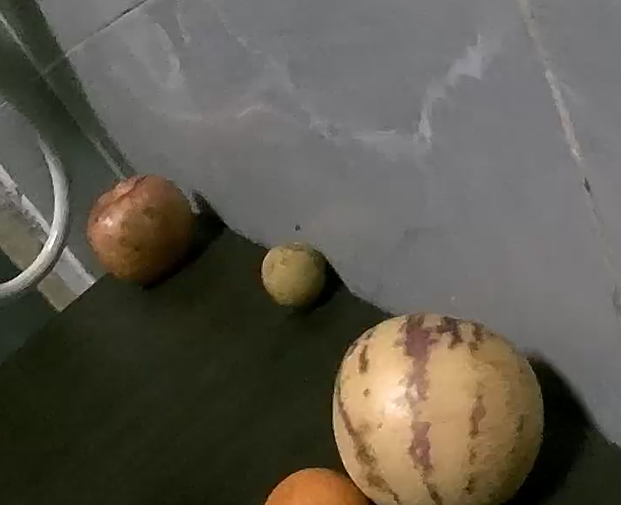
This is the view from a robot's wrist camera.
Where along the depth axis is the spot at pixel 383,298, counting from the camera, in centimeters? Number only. 24.8
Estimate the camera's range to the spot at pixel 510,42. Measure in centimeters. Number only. 10.5
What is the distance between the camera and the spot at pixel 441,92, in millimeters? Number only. 132
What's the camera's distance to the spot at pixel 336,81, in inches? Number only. 6.5
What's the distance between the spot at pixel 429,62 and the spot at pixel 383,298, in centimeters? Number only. 13.2
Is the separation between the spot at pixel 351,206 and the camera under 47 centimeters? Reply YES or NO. YES.
